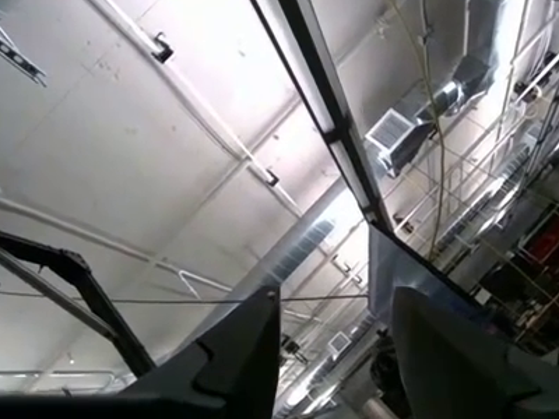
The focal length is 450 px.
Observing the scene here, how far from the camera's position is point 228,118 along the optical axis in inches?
111.78

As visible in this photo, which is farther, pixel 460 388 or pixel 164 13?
pixel 164 13

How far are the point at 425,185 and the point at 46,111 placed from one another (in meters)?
3.76

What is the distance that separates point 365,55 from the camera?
10.845 ft

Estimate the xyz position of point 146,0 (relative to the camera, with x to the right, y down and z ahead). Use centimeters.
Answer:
(-60.5, -94.8, 211.8)

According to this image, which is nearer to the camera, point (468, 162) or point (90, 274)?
point (90, 274)

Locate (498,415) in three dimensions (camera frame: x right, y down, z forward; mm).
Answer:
(30, 28, 59)

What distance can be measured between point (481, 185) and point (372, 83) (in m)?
2.42

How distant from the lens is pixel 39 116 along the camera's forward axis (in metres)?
2.12

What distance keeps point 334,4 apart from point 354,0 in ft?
0.56

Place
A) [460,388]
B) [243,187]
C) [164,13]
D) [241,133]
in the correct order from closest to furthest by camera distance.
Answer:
[460,388] < [164,13] < [241,133] < [243,187]

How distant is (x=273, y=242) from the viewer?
4.00m

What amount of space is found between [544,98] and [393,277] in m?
4.79

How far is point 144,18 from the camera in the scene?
2.16 meters

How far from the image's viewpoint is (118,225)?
2.81 metres

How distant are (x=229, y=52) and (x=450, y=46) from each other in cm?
233.6

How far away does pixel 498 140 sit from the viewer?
5039 millimetres

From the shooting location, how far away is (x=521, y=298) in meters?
4.91

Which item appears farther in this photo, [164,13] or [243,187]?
[243,187]

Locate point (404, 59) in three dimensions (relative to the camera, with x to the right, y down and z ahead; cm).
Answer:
(101.0, -120.7, 366.7)

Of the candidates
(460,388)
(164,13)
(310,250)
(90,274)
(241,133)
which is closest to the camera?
(460,388)

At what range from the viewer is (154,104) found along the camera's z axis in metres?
2.47

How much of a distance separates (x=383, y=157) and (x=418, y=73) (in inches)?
31.96
